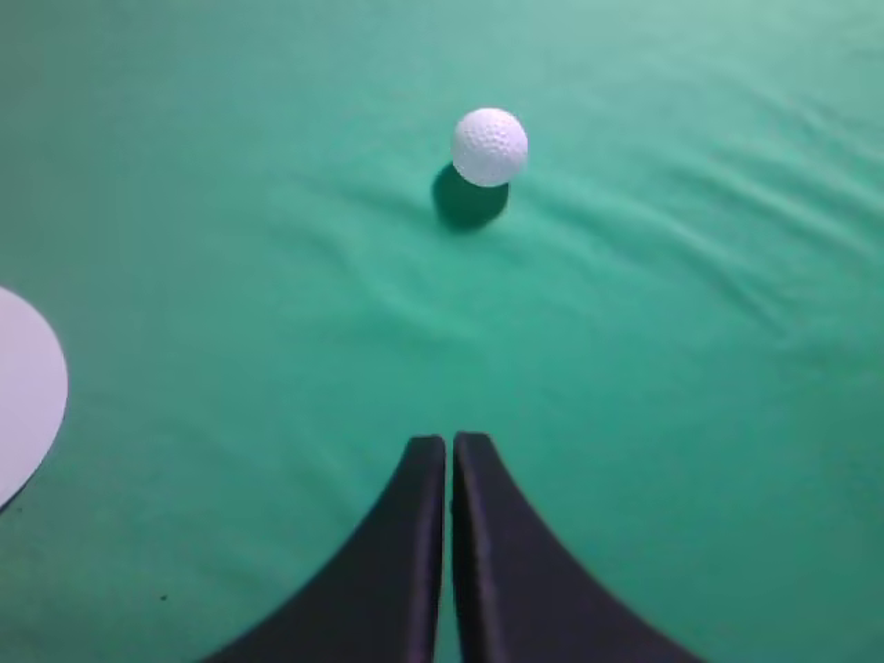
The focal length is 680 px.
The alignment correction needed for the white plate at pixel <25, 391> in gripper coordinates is 18.4 cm to the left and 6.7 cm down.
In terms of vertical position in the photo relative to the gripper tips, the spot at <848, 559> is further down.
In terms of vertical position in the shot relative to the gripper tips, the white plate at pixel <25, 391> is further up.
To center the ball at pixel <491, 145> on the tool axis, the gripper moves 2.0 cm to the right and 2.8 cm up.
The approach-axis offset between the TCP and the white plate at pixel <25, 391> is 16.2 cm.
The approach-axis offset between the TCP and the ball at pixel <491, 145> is 23.9 cm.
